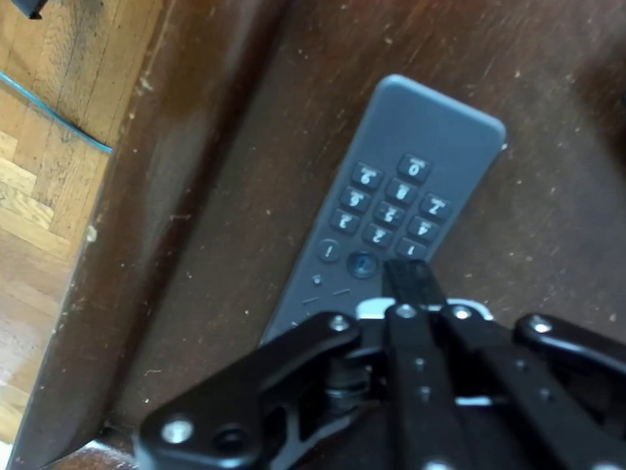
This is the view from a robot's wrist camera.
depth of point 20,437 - 23.4cm
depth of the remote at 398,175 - 16.4cm
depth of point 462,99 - 17.7cm
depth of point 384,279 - 16.1cm
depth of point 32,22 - 83.9cm
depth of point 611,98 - 17.1cm
